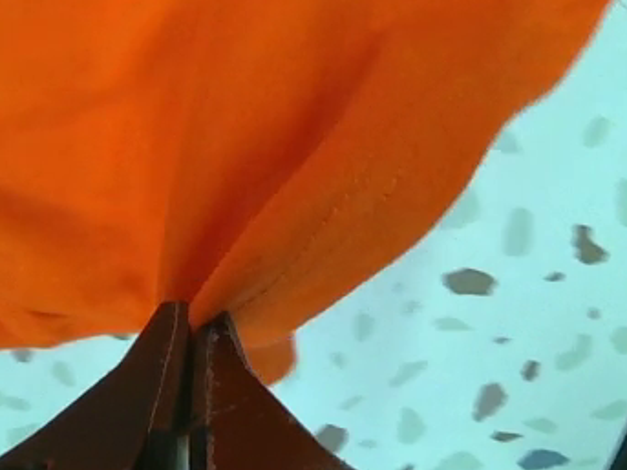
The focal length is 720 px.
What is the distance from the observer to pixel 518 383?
1.054ft

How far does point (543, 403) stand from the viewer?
1.073 feet

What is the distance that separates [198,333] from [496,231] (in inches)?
7.44

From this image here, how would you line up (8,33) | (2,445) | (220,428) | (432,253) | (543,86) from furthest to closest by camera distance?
(2,445)
(432,253)
(543,86)
(8,33)
(220,428)

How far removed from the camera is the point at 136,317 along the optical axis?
28.1 centimetres

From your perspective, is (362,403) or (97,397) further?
(362,403)

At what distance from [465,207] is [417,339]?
0.203 ft

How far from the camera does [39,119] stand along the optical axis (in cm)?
24.9

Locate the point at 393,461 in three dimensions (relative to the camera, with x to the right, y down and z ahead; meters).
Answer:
(0.036, 0.103, 0.336)

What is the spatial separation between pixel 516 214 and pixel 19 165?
19.1cm

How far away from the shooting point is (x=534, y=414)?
33.0 centimetres

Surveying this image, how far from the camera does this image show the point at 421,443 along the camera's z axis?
0.333 metres

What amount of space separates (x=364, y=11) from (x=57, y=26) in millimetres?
105

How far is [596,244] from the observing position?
0.963 feet

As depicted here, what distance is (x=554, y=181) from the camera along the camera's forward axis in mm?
280

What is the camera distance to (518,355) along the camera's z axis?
31.5cm

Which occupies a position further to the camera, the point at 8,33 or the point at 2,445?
the point at 2,445

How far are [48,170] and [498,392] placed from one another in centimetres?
21.1

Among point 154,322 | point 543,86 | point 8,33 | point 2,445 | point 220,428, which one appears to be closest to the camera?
point 220,428

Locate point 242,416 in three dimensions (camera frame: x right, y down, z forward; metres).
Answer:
(-0.009, 0.022, 0.088)

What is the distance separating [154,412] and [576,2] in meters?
0.212

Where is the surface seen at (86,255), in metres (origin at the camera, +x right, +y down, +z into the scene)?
(-0.087, 0.008, 0.267)
